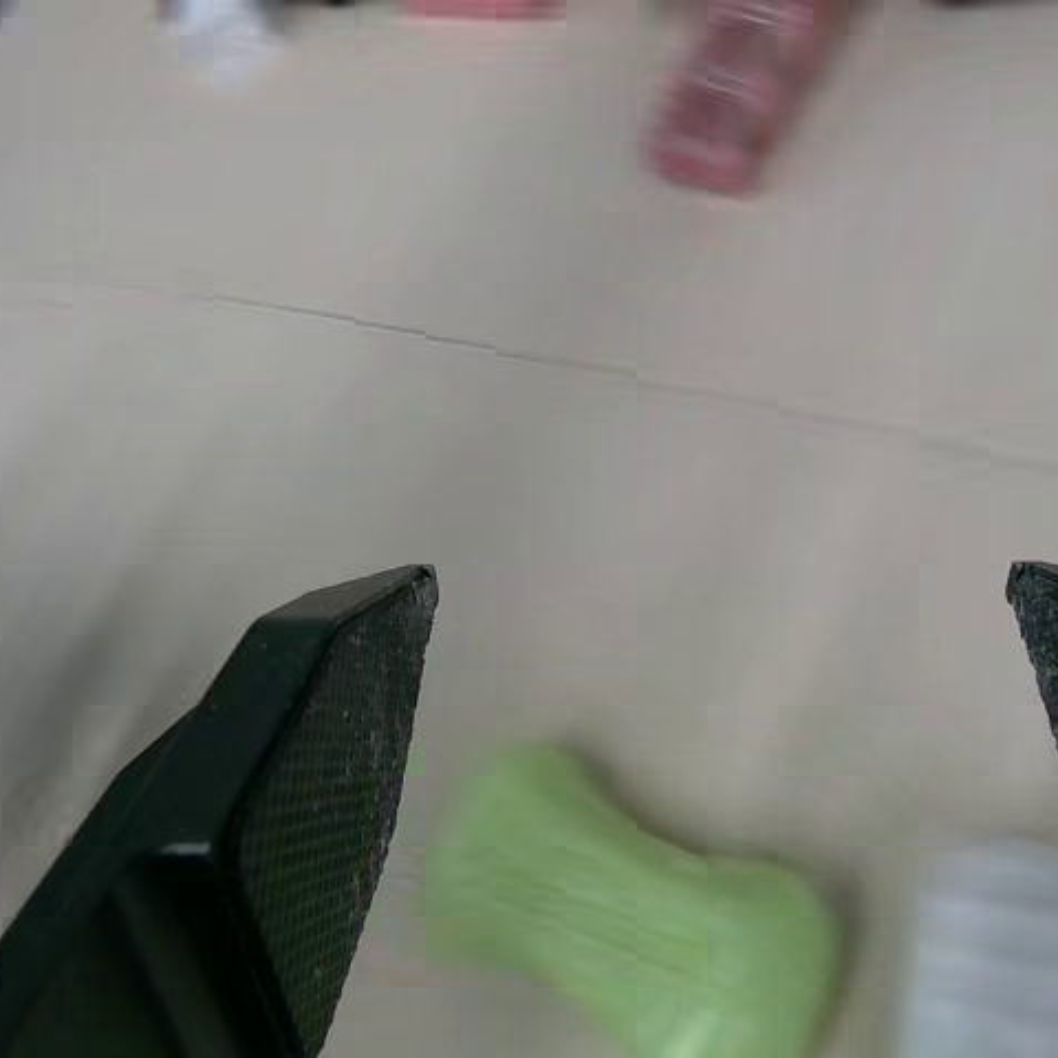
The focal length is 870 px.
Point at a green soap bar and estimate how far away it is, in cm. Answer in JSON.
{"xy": [697, 957], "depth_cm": 15.5}
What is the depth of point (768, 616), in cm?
19.8
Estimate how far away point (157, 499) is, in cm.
31.4
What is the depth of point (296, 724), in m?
0.063
